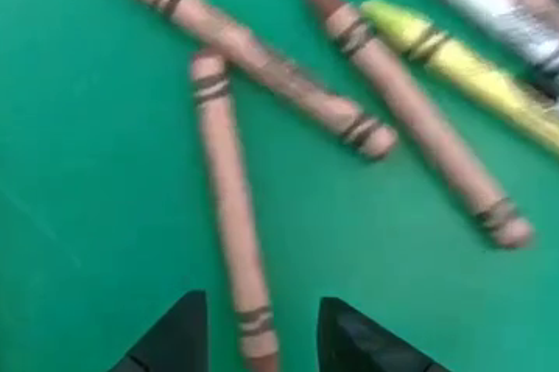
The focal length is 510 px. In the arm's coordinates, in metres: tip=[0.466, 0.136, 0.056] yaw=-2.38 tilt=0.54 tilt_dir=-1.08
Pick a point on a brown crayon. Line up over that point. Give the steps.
Brown crayon: at (235, 217)
Going straight down, the gripper lands at: (242, 319)
Offset right in the image ≈ -0.002 m
Offset up in the image ≈ 0.025 m
Image right, in the arm's axes = (cos(yaw), sin(yaw)) = (cos(-2.38), sin(-2.38)) = (-0.724, -0.690)
Image up, in the arm's axes = (-sin(yaw), cos(yaw)) = (0.690, -0.724)
Move = offset right × image right + offset up × image up = -0.002 × (-0.724, -0.690) + 0.025 × (0.690, -0.724) = (0.019, -0.017) m
Goal = tip + move = (0.466, 0.136) + (0.019, -0.017) = (0.485, 0.119) m
Distance to move = √(0.019² + (-0.017)²) = 0.025 m
Lined up before the move (within 0.02 m)? 0.025 ≥ 0.02, so no
